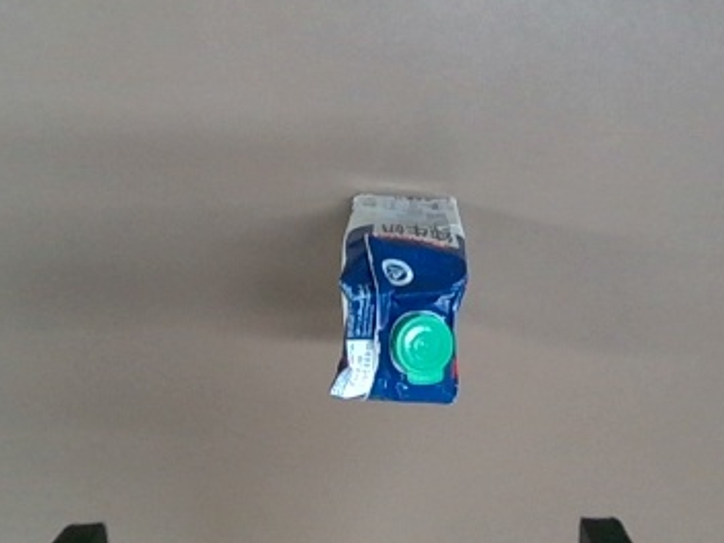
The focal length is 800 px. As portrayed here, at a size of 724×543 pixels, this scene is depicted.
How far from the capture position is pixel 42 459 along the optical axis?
0.65m

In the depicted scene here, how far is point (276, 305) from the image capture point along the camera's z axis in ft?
2.00

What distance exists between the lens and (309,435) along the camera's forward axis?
0.64 metres

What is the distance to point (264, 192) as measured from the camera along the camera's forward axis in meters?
0.58

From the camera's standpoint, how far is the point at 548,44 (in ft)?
1.79

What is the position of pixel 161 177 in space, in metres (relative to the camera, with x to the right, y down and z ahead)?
(-0.146, -0.069, 0.586)

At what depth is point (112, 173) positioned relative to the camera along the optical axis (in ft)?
1.93

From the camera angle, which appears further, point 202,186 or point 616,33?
point 202,186

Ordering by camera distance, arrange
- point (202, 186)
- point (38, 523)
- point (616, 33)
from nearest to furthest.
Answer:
point (616, 33) → point (202, 186) → point (38, 523)

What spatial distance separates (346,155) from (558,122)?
0.15 metres

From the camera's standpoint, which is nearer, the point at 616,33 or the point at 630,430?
the point at 616,33

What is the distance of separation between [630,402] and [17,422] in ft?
1.59

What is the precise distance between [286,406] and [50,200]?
0.23m

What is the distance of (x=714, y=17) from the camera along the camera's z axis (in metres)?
0.53

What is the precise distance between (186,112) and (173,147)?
0.089 ft

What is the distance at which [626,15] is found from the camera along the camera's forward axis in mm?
538

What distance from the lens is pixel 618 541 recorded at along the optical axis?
0.13 meters

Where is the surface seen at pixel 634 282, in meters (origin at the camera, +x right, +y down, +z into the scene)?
(0.205, 0.008, 0.589)

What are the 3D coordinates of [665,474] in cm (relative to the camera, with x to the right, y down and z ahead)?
(24.3, 16.2, 63.0)

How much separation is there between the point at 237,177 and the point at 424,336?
24.1 cm

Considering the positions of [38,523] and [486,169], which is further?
[38,523]

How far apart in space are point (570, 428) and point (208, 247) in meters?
0.31

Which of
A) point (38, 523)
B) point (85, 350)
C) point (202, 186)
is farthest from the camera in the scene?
point (38, 523)
